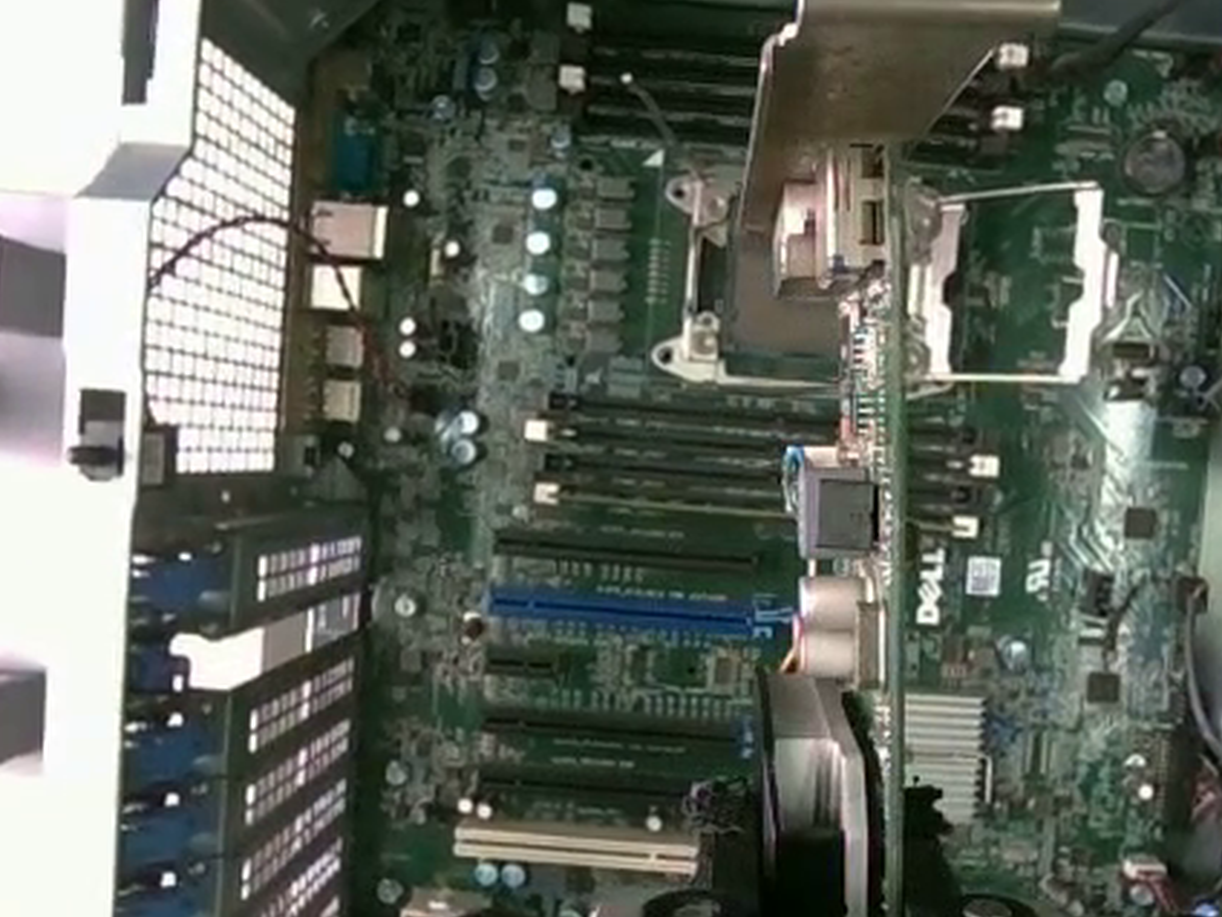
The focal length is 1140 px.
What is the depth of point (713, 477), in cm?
38.9
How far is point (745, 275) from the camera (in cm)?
38.6
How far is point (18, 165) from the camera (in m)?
0.404
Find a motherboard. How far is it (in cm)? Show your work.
Pixel: (580, 405)
Edge pixels: (343, 454), (1198, 492)
Apparent span = √((1198 − 343)² + (492 − 454)²) = 856 px
Physical span ≈ 29.5 cm
Depth = focal length × physical span / apparent span = 1140 × 29.5 / 856 = 39.3 cm
